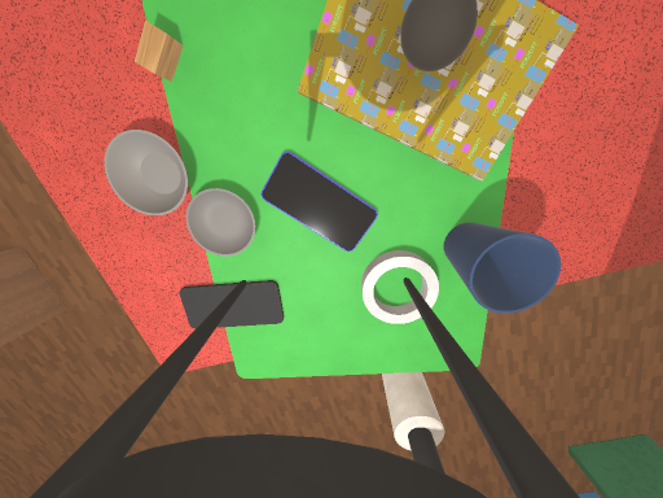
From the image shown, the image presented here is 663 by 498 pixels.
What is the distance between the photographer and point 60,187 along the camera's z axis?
34.5cm

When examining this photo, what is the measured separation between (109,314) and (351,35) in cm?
173.0

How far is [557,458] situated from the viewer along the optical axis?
1638 millimetres

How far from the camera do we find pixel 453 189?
13.04 inches

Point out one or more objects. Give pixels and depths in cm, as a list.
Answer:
- book (444,101): 28.8 cm
- ball (437,31): 21.6 cm
- phone (317,201): 33.2 cm
- cup (504,266): 31.8 cm
- bowl (220,222): 35.0 cm

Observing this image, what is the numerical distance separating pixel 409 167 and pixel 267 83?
19.9cm

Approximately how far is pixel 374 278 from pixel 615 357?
1873mm

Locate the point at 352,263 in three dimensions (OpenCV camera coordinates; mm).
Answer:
(31, 22, 369)

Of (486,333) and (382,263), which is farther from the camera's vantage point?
(486,333)

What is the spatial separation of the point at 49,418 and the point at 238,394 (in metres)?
1.29

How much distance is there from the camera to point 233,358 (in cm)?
43.3

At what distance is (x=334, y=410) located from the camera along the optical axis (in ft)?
5.08

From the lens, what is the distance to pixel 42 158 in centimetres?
33.3

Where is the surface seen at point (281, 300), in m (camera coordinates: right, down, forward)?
(-0.078, 0.080, 0.393)

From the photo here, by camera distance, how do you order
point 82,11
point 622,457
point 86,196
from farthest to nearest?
point 622,457
point 86,196
point 82,11

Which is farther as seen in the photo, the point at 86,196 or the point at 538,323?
the point at 538,323

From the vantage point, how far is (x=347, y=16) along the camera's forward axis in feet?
0.87

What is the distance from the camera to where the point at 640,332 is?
131.0 cm
